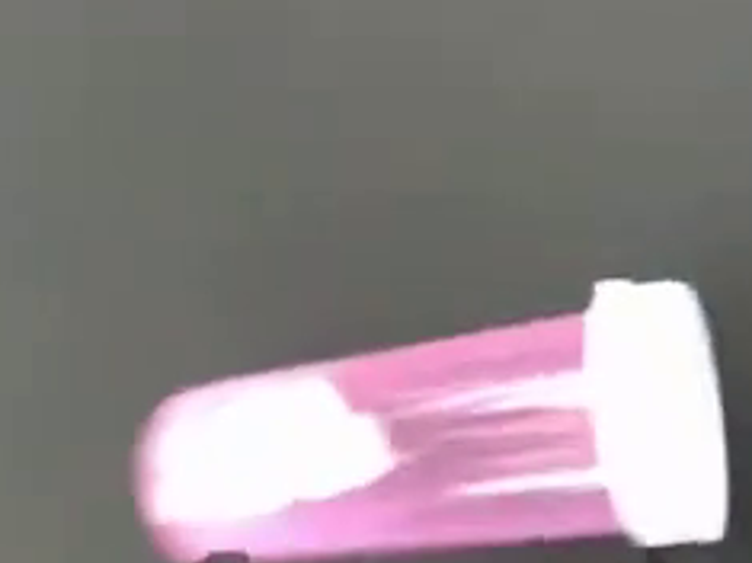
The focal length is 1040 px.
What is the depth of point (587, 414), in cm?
10.2
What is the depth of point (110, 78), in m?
0.151
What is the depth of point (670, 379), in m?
0.100
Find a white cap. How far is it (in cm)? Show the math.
Position in the image: (648, 356)
Endpoints: (639, 283), (670, 543)
Apparent size = √((670 - 639)² + (543 - 283)²) = 262 px
Physical size ≈ 2.6 cm
Depth = focal length × physical size / apparent size = 1040 × 2.6 / 262 = 10.3 cm
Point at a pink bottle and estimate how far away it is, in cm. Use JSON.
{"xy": [526, 433], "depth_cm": 10.5}
